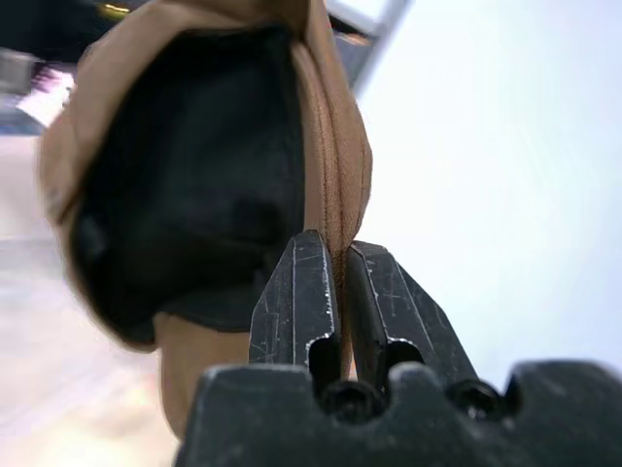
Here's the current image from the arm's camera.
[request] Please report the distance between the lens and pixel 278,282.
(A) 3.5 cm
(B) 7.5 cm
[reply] (B) 7.5 cm
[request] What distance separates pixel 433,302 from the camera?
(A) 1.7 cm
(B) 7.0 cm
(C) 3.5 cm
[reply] (B) 7.0 cm
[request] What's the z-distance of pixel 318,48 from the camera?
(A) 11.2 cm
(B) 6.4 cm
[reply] (A) 11.2 cm
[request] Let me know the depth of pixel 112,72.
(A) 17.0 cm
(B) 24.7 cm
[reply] (A) 17.0 cm
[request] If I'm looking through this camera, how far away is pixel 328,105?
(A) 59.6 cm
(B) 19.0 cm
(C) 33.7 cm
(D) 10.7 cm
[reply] (D) 10.7 cm
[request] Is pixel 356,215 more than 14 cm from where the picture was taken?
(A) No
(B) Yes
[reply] (A) No
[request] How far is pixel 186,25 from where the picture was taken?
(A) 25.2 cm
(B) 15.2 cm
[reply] (B) 15.2 cm
